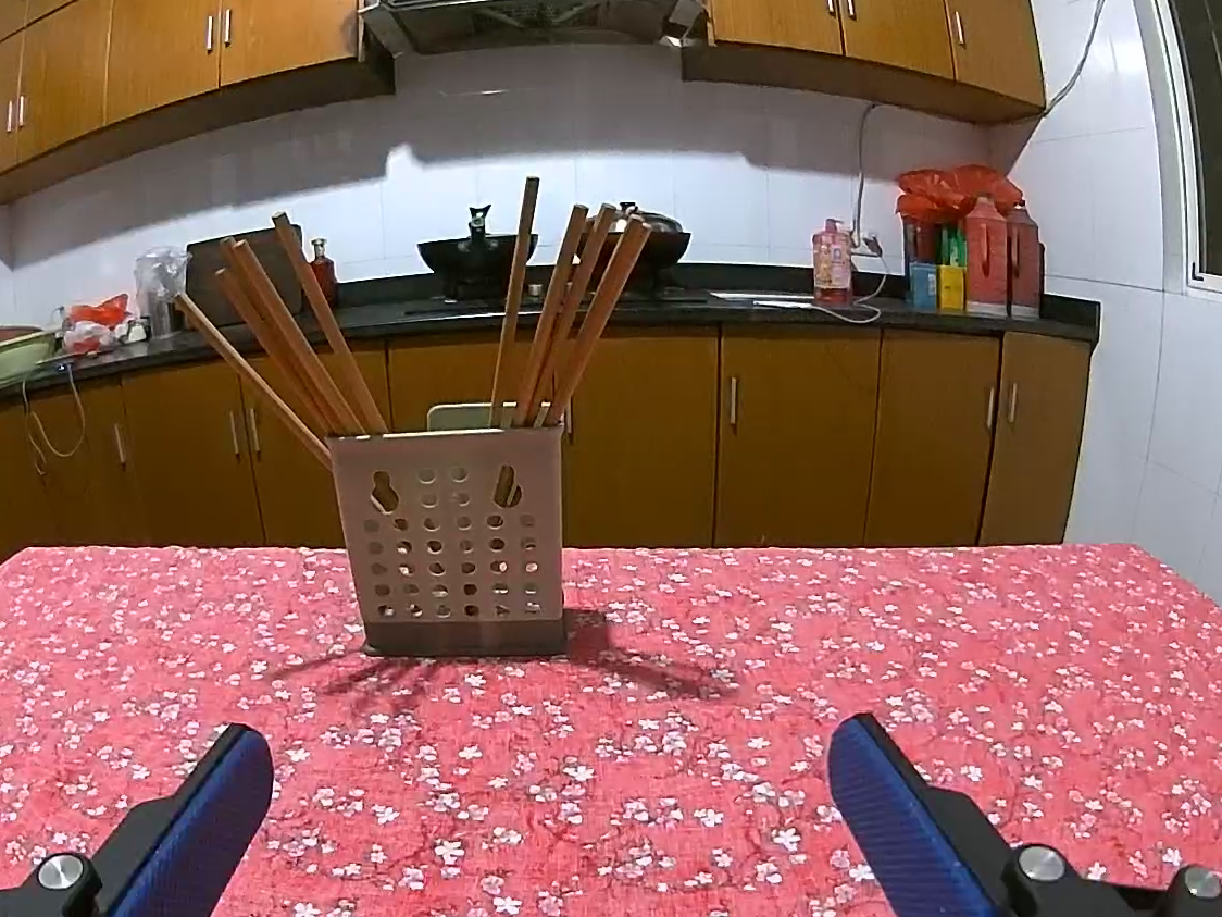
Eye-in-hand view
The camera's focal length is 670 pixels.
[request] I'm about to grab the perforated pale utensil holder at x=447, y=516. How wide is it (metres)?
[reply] 0.13
